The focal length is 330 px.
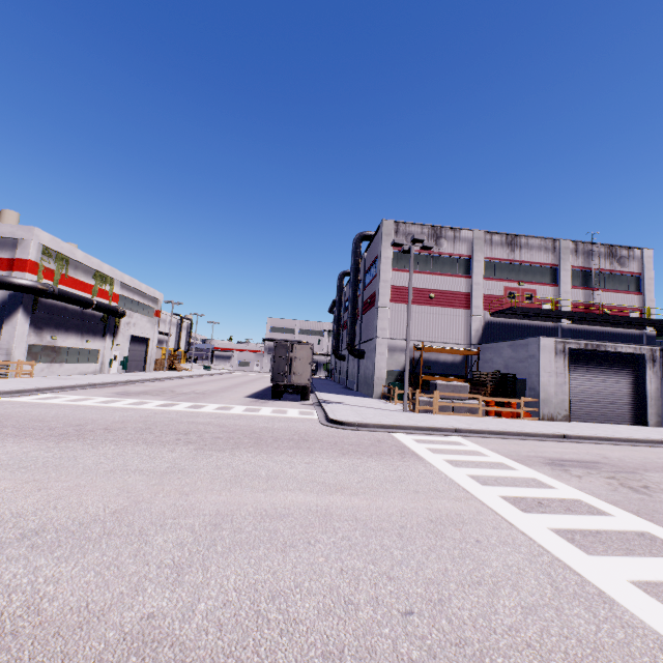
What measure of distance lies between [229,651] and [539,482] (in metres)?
8.12

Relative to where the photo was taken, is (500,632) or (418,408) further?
(418,408)

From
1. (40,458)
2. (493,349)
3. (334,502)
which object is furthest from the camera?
(493,349)

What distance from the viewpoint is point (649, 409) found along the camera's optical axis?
20.0 meters

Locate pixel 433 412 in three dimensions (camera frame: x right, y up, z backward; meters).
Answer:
(5.72, -4.56, -18.59)

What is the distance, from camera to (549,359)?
19.5m

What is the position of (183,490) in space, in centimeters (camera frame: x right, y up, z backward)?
(-273, -294, -612)

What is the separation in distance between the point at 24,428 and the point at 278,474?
27.6 feet

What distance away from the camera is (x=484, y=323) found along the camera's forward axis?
92.2 ft

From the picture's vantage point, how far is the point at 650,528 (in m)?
5.89

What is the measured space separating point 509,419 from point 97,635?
20.3m

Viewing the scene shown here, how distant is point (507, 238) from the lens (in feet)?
95.5

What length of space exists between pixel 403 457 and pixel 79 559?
25.4ft

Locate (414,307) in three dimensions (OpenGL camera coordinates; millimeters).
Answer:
(6961, 2032, -27672)

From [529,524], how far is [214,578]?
515 centimetres

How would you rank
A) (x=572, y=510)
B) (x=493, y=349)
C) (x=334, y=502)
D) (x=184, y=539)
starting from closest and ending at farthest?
(x=184, y=539)
(x=334, y=502)
(x=572, y=510)
(x=493, y=349)

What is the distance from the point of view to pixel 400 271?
27.9 m

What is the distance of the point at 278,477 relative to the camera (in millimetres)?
7215

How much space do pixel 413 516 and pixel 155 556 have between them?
3.95 metres

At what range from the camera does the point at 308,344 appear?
22578 millimetres

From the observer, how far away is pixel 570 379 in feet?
65.9

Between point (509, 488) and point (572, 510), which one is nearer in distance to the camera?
point (572, 510)
